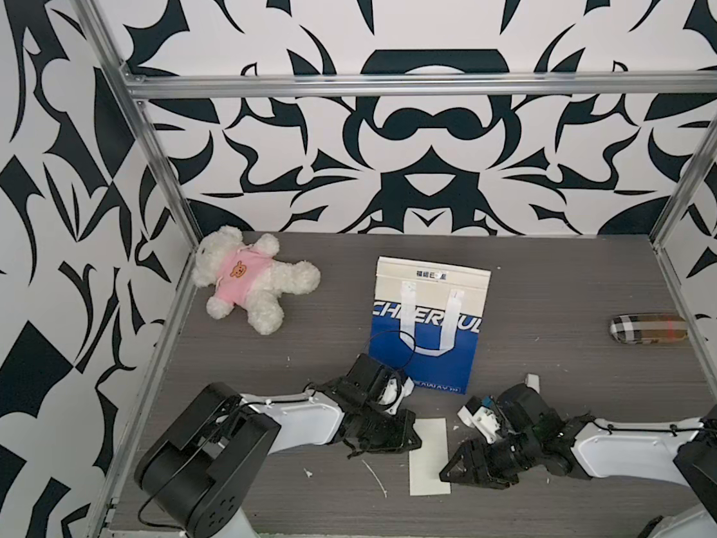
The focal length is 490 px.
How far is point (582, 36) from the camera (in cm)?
89.4
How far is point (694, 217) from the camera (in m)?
1.142
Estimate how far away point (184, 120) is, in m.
1.008
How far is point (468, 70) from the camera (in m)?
0.945
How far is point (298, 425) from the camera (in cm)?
57.1
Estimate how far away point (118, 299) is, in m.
0.952
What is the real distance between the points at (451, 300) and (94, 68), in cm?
76.8
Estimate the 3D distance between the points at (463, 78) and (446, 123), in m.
0.106
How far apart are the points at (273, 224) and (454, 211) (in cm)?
45.8
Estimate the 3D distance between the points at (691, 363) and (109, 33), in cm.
129.8
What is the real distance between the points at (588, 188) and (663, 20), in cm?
38.9
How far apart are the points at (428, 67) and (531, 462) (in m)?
0.733
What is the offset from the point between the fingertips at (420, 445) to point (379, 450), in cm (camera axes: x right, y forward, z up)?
-7.1, -6.7, 1.4
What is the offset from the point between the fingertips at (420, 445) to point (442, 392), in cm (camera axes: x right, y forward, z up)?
4.3, 4.1, 8.7
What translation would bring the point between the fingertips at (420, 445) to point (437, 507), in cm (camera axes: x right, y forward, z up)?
2.8, -5.9, -8.6
